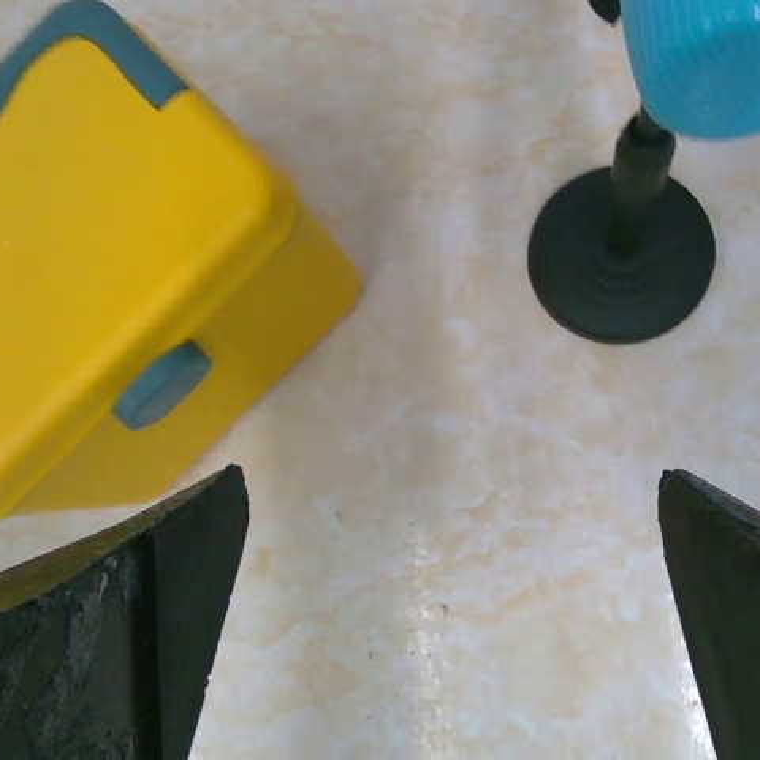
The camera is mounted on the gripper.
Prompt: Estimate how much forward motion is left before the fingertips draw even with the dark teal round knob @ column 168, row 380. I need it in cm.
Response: approx. 11.6 centimeters

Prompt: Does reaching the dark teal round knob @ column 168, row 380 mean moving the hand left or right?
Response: left

